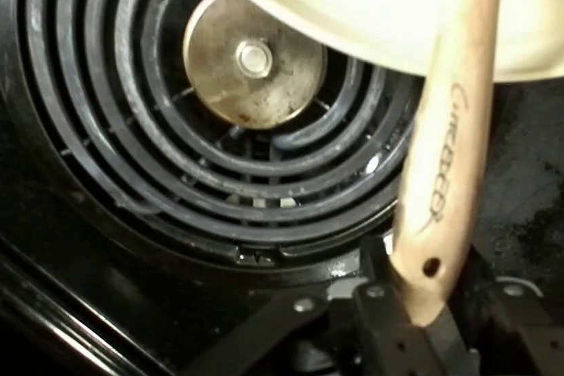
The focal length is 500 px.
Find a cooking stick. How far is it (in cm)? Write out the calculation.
Position in the image: (452, 148)
Endpoints: (411, 142), (486, 157)
Size in the image = √((486 − 411)² + (157 − 142)²) = 76 px
Actual size ≈ 2.1 cm
Distance from the camera = focal length × actual size / size in the image = 500 × 2.1 / 76 = 13.8 cm
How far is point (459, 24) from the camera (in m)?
0.13
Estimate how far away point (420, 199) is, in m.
0.14
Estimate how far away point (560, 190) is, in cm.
26.3
